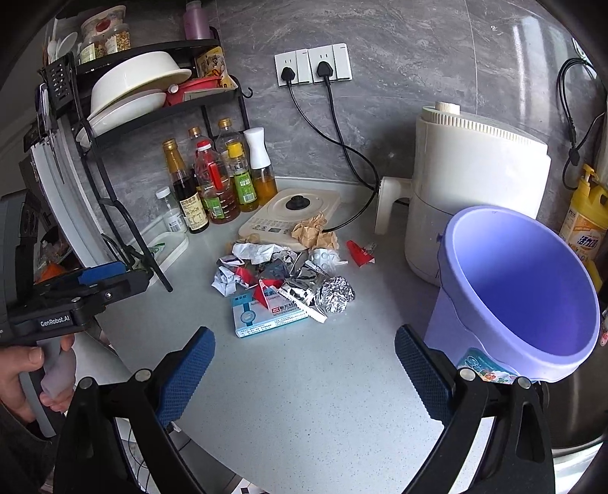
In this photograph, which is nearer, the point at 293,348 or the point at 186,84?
the point at 293,348

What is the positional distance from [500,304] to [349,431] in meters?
0.25

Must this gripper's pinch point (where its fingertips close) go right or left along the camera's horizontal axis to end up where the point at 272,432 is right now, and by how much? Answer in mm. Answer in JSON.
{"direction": "left", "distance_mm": 36}

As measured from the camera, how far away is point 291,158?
57.0 cm

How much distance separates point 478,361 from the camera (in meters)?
0.13

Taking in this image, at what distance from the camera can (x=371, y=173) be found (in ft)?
1.63

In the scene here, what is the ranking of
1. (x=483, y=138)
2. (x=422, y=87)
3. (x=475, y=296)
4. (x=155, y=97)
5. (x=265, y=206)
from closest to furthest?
1. (x=475, y=296)
2. (x=483, y=138)
3. (x=155, y=97)
4. (x=422, y=87)
5. (x=265, y=206)

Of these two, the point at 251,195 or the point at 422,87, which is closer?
the point at 422,87

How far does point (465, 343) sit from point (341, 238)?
0.34 meters

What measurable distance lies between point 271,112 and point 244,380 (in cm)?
57.4

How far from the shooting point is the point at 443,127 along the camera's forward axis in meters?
0.19

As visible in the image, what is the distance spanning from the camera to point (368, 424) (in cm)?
20.4

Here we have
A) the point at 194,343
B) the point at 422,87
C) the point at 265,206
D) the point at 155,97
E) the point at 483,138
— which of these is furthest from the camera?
the point at 265,206

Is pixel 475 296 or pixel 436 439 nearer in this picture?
pixel 475 296

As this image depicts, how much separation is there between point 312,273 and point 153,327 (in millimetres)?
300

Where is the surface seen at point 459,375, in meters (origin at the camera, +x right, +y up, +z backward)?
(0.055, -0.040, -0.061)

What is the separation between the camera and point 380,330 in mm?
295

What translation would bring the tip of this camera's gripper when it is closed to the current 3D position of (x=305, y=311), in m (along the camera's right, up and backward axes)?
(0.002, -0.034, -0.188)

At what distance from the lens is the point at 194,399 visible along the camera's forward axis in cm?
24.4

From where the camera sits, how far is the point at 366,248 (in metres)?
0.41

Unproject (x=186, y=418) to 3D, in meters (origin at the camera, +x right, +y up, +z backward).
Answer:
(-0.152, -0.204, -0.223)

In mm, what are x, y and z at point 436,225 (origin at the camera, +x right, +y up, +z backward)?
(173, 46, -269)

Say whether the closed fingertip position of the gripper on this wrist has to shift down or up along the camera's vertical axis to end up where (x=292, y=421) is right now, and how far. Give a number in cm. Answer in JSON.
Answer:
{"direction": "down", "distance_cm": 14.5}

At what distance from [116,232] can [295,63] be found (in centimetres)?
56.8

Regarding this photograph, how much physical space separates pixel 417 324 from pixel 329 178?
0.41m

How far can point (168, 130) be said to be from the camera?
1.594 ft

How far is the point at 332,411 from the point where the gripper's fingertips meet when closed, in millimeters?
167
